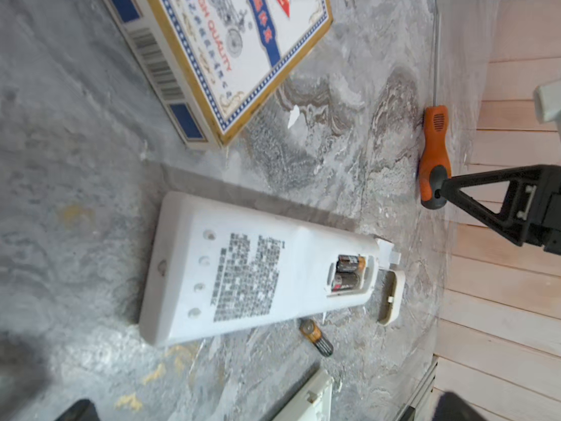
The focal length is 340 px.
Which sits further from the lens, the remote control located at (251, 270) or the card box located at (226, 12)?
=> The remote control
